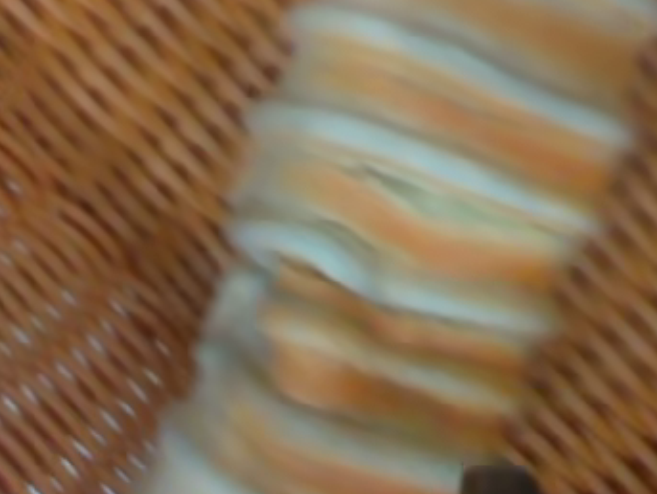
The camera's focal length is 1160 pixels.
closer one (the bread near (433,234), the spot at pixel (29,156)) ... The bread near (433,234).
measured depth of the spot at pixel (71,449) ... 21.0 centimetres.
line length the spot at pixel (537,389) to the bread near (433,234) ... 6.6 centimetres.
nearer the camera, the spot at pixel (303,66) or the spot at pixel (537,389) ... The spot at pixel (303,66).
